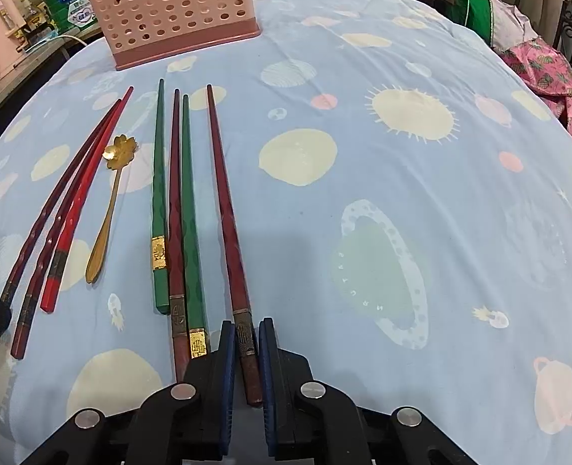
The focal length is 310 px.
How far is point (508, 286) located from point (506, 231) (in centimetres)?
3.2

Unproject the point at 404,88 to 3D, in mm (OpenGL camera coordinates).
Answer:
(95, 113, -213)

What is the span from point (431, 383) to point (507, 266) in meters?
0.073

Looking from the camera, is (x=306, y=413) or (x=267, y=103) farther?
(x=267, y=103)

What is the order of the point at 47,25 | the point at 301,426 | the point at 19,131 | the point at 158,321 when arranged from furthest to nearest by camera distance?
the point at 47,25 > the point at 19,131 > the point at 158,321 > the point at 301,426

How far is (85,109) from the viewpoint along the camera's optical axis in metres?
0.261

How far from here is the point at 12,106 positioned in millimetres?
417

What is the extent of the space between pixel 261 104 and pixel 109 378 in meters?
0.197

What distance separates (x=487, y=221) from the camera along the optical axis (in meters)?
0.142

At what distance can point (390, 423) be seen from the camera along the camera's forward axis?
0.062 metres

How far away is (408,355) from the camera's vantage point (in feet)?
0.364

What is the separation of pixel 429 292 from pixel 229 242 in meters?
0.095

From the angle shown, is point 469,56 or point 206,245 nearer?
point 206,245

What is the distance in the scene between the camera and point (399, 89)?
0.695ft

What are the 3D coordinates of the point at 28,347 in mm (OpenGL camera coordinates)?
(-142, -63, -120)

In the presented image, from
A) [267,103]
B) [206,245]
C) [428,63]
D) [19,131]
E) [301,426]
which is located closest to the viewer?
[301,426]

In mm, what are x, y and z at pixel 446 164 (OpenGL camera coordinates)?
(97, 41, -166)

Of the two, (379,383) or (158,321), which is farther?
(158,321)

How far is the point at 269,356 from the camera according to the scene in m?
0.088

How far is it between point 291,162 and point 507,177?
0.139 m

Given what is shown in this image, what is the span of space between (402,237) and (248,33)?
0.999 feet

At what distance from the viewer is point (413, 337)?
115mm

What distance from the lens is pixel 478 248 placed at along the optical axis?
0.135 metres
